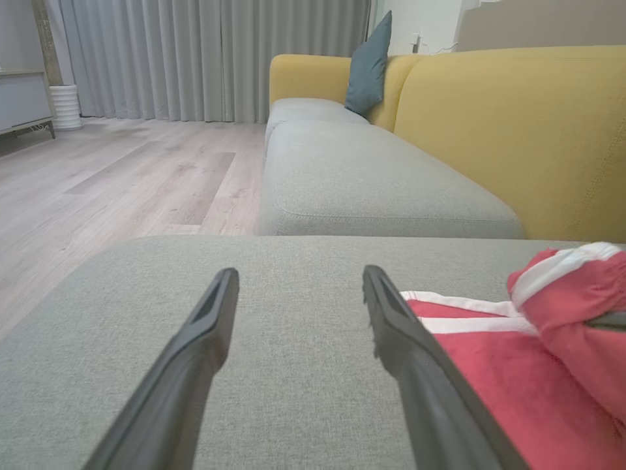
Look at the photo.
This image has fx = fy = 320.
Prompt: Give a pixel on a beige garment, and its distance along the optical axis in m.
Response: I can't spot any beige garment.

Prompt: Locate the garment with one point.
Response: [494, 365]

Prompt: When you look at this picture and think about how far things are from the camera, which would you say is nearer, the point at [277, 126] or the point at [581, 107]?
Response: The point at [581, 107].

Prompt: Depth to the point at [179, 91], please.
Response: Approximately 3.37 meters.

